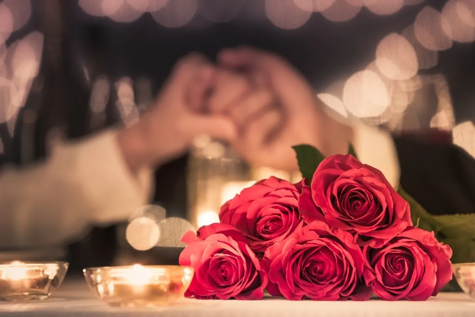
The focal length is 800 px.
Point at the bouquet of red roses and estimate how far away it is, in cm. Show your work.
Location: (318, 240)
Endpoints: (183, 242), (447, 245)
Apparent size = sqrt((447 - 183)**2 + (245 - 242)**2) = 264 px
Physical size ~ 17.2 cm
Depth = focal length * physical size / apparent size = 800 * 17.2 / 264 = 52.1 cm
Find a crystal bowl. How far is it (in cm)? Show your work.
Location: (139, 285)
Endpoints: (88, 285), (189, 283)
Apparent size = sqrt((189 - 88)**2 + (285 - 283)**2) = 101 px
Physical size ~ 6.3 cm
Depth = focal length * physical size / apparent size = 800 * 6.3 / 101 = 49.9 cm
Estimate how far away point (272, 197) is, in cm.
53.9
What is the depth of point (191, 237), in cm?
54.5
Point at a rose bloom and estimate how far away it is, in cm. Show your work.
Location: (355, 200)
Endpoints: (311, 179), (411, 225)
Apparent size = sqrt((411 - 311)**2 + (225 - 179)**2) = 110 px
Physical size ~ 7.0 cm
Depth = focal length * physical size / apparent size = 800 * 7.0 / 110 = 50.9 cm
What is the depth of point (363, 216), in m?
0.51
